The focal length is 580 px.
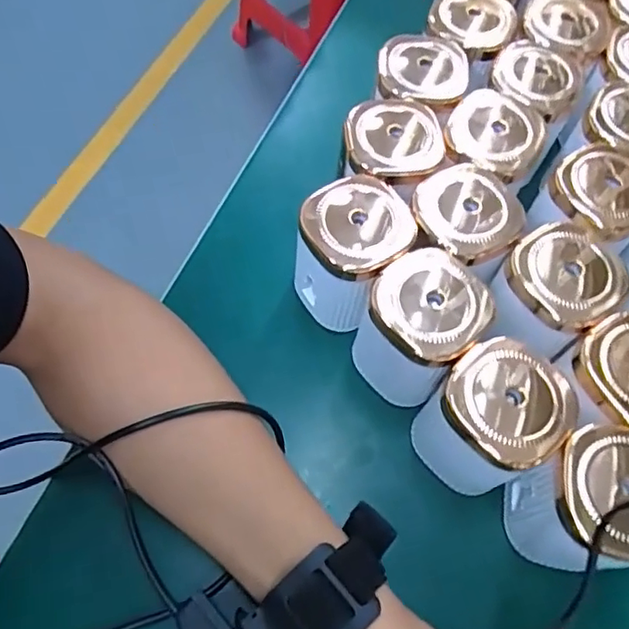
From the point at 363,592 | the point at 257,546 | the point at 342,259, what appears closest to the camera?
the point at 363,592

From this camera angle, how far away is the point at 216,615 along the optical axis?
24.6cm

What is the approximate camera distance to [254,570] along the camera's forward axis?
10.08 inches

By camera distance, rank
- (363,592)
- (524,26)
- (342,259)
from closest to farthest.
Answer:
(363,592), (342,259), (524,26)

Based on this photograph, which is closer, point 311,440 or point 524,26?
point 311,440

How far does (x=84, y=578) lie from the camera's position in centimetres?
30.4

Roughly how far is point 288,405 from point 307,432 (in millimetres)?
19

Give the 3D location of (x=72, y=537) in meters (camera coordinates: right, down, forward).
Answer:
(-0.127, 0.117, 0.303)

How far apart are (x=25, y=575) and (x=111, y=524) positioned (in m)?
0.047

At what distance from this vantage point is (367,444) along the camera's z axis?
329 mm

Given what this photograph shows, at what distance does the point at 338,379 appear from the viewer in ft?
1.099

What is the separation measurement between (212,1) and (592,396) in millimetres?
1616

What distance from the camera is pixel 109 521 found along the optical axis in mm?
309

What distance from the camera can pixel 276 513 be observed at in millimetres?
255

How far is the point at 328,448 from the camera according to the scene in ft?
1.089

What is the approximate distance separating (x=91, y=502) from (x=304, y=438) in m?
0.119

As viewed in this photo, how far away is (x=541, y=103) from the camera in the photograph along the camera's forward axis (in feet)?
1.125

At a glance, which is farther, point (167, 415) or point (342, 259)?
point (342, 259)

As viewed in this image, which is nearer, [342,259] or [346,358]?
[342,259]

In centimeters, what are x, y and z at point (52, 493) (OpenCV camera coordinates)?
(-13.6, 9.3, 30.0)

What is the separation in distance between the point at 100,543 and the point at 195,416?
10.9 centimetres

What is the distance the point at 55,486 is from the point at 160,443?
8.6 cm

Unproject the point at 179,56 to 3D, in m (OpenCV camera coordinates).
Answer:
(-0.374, -0.715, 1.599)
